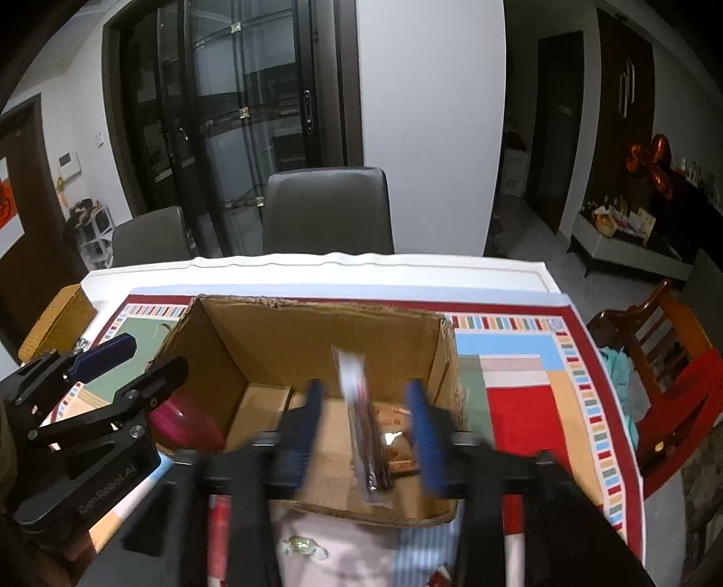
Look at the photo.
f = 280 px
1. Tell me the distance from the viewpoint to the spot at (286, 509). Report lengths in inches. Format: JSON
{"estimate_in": 8.8}
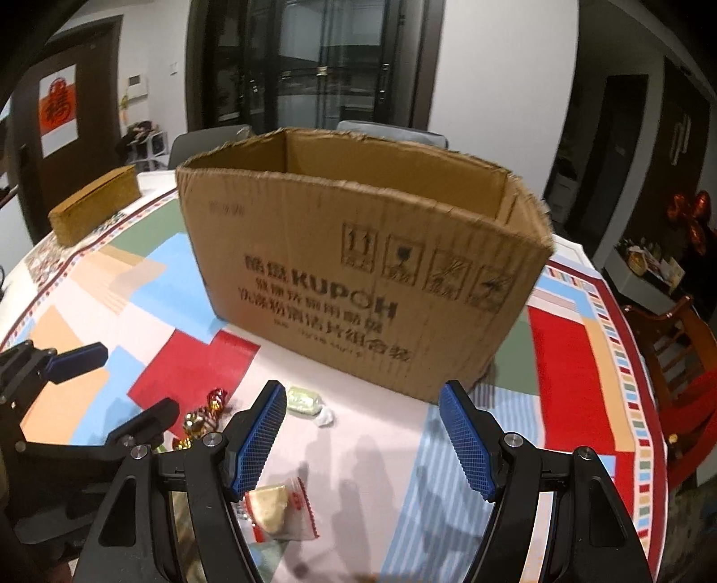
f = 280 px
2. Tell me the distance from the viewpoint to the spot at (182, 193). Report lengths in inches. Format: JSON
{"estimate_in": 5.9}
